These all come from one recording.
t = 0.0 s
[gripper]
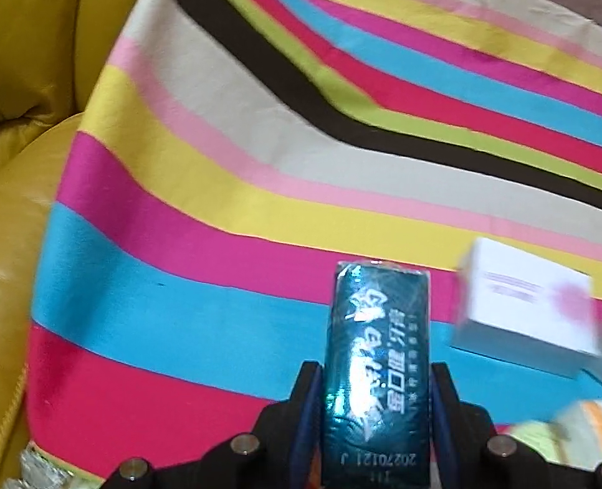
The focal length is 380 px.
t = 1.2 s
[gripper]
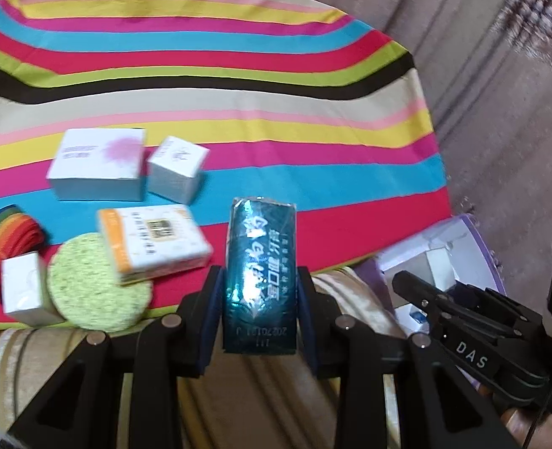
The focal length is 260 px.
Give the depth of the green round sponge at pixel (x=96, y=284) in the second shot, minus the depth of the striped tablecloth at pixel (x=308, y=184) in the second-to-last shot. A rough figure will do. -14 centimetres
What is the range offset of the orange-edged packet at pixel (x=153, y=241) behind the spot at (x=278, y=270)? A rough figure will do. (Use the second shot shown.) around 5 centimetres
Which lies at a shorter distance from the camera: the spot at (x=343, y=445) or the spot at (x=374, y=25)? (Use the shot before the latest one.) the spot at (x=343, y=445)
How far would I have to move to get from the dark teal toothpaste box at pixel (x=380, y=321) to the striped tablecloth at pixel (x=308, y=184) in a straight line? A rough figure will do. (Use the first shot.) around 19 centimetres
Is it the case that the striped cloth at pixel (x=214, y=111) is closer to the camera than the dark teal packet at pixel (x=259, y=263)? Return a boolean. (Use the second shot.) false
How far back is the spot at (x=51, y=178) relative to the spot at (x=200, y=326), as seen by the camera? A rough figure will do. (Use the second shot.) around 8 centimetres
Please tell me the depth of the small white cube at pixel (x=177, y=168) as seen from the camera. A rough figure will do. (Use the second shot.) around 20 centimetres
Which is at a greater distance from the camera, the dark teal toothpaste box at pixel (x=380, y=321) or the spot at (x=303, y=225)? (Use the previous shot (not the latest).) the spot at (x=303, y=225)
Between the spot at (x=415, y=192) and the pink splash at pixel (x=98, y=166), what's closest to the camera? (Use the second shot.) the pink splash at pixel (x=98, y=166)
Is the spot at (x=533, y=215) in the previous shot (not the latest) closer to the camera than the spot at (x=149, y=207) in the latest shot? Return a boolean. false
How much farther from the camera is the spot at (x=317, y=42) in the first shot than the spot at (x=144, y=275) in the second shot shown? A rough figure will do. 21 centimetres
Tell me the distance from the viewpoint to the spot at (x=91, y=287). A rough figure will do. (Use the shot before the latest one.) around 19 centimetres
